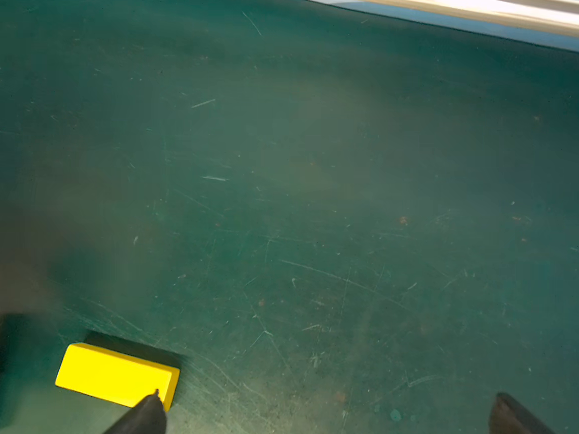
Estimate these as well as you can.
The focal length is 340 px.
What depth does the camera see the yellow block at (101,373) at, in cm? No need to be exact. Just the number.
27
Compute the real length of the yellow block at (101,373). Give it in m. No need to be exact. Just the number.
0.09
